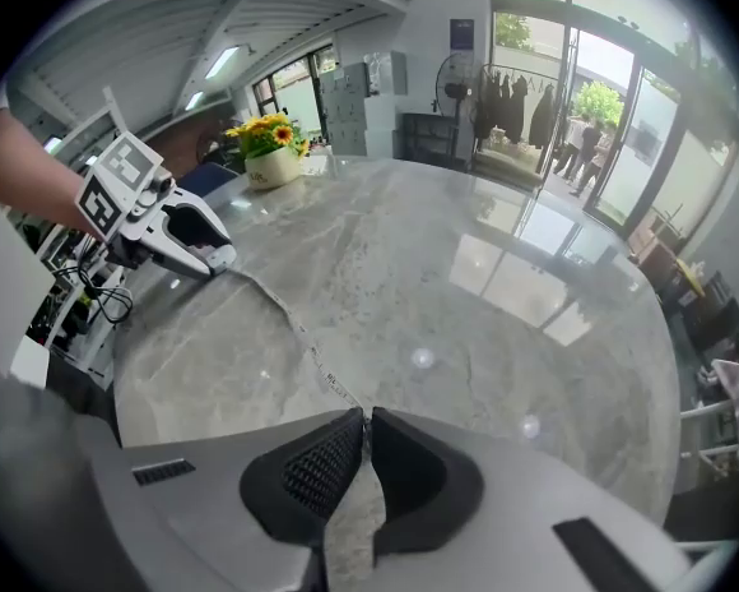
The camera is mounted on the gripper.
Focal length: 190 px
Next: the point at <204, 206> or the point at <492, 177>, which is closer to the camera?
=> the point at <204, 206>
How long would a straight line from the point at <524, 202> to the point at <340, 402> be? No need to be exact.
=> 42cm
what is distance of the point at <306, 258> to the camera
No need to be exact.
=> 21cm
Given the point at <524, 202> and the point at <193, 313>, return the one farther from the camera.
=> the point at <524, 202>
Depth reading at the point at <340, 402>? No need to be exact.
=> 12cm
